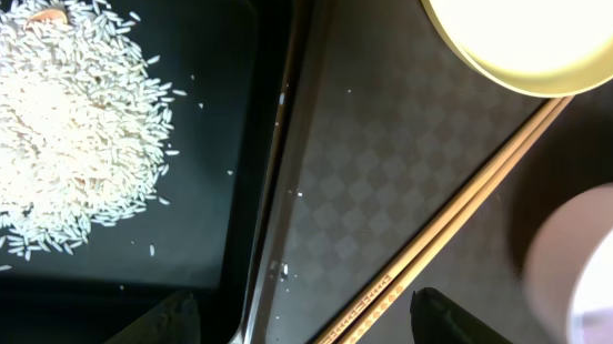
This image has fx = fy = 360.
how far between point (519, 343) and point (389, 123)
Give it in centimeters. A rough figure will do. 20
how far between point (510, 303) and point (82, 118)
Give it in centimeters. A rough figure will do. 29
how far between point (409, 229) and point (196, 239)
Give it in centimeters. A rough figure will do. 13
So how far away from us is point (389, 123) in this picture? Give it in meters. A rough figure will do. 0.21
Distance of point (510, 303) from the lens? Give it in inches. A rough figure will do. 10
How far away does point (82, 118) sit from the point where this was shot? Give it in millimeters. 168
